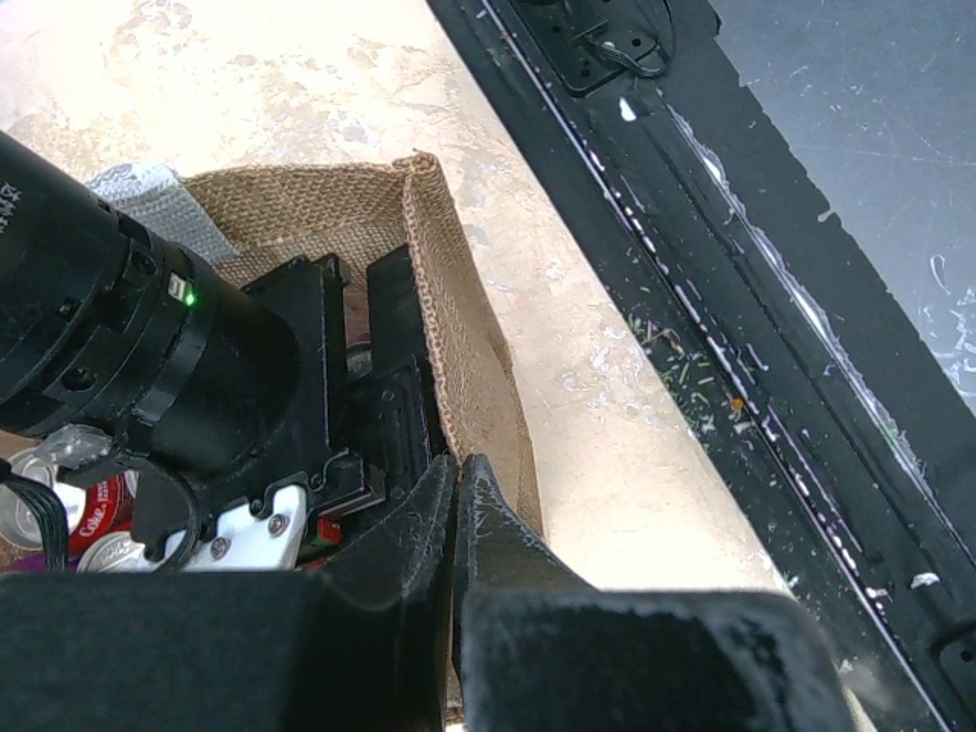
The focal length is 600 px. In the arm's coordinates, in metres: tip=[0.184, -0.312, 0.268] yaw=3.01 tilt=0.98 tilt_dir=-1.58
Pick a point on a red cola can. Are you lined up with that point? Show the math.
Red cola can: at (113, 499)
Going straight down, the gripper lands at: (551, 459)
Error right in the picture ≈ -0.215 m
Error up in the picture ≈ -0.019 m
Picture right, in the arm's axes = (cos(yaw), sin(yaw)) = (cos(3.01), sin(3.01)) = (-0.991, 0.131)
Picture up, in the arm's axes = (-sin(yaw), cos(yaw)) = (-0.131, -0.991)
Move = error right × picture right + error up × picture up = -0.215 × (-0.991, 0.131) + (-0.019) × (-0.131, -0.991) = (0.216, -0.009) m
Goal = tip + move = (0.184, -0.312) + (0.216, -0.009) = (0.400, -0.321) m
Distance to move = √(0.216² + (-0.009)²) = 0.216 m
Lined up (within 0.02 m)? 0.216 ≥ 0.02, so no
